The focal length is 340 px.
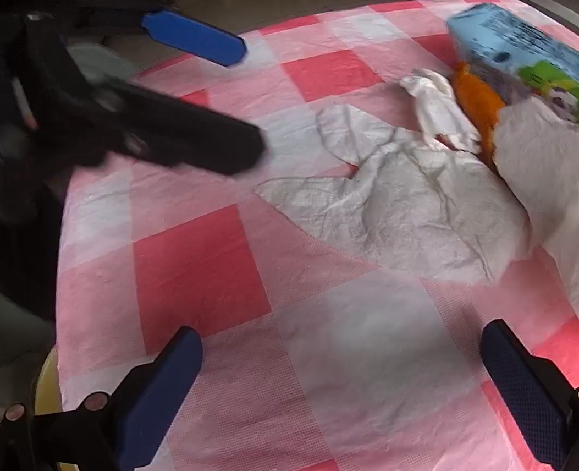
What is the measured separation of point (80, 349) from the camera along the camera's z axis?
0.404 feet

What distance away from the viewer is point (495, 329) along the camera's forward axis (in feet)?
0.292

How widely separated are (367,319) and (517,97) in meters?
0.134

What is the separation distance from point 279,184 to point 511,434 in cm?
14.0

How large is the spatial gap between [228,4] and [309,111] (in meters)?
1.922

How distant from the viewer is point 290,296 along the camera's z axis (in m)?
0.124

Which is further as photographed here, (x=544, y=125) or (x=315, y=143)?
(x=315, y=143)

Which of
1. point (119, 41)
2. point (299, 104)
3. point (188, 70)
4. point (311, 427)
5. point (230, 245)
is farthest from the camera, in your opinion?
point (119, 41)

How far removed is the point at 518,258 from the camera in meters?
0.115

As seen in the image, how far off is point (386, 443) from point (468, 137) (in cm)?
13.3

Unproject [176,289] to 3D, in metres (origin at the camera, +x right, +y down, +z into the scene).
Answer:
(-0.047, 0.022, 0.133)

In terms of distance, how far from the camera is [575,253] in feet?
0.237

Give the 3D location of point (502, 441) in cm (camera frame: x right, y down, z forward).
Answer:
(6.7, 6.9, 8.0)

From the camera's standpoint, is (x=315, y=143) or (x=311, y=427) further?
(x=315, y=143)

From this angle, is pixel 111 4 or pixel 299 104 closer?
pixel 111 4

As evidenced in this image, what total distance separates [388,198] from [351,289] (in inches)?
1.62

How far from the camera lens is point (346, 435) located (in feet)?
0.307

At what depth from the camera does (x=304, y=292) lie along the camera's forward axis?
4.89 inches

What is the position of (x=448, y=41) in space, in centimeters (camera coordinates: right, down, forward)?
(12.1, -15.8, 21.8)

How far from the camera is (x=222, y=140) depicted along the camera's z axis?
0.085 m

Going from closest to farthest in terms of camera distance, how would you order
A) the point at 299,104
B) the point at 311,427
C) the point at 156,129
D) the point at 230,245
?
1. the point at 156,129
2. the point at 311,427
3. the point at 230,245
4. the point at 299,104

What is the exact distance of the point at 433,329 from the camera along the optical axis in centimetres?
10.8
